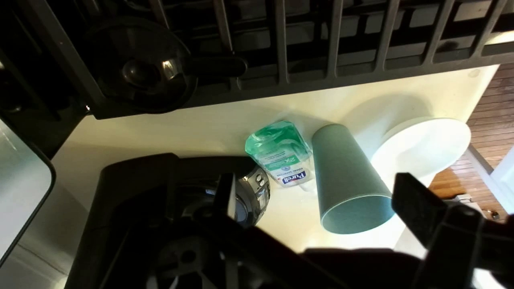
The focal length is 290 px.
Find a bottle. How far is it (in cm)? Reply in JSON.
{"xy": [279, 154], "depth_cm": 38.3}
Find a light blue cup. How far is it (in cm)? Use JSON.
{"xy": [349, 180], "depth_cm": 32.5}
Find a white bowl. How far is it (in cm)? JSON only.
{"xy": [425, 148], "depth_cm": 44.4}
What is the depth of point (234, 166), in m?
0.42
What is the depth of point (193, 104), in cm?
32.1
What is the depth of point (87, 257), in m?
0.35
